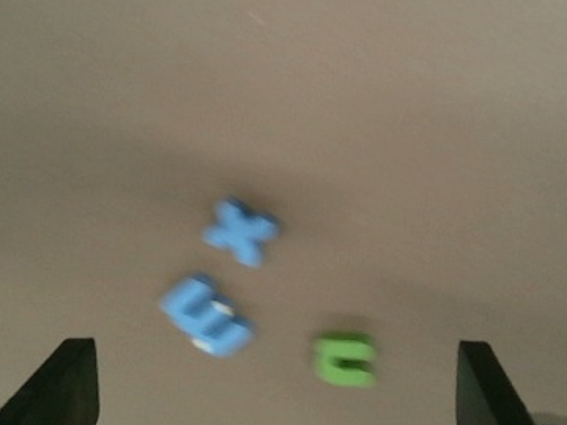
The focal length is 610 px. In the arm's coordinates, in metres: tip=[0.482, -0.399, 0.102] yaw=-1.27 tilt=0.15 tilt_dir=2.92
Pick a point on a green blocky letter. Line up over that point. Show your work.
Green blocky letter: pixel (344, 359)
Where the gripper would land: (310, 231)
Error right in the picture ~ 0.015 m
Error up in the picture ~ -0.062 m
Picture right, in the arm's axes = (cos(yaw), sin(yaw)) = (cos(-1.27), sin(-1.27)) = (0.296, -0.955)
Picture up, in the arm's axes = (-sin(yaw), cos(yaw)) = (0.955, 0.296)
Move = error right * picture right + error up * picture up = 0.015 * (0.296, -0.955) + (-0.062) * (0.955, 0.296) = (-0.055, -0.033) m
New position = tip + move = (0.482, -0.399) + (-0.055, -0.033) = (0.427, -0.432) m
Length of the move = sqrt((-0.055)**2 + (-0.033)**2) = 0.064 m
Lined up already (within 0.02 m)? 0.064 >= 0.02, so no
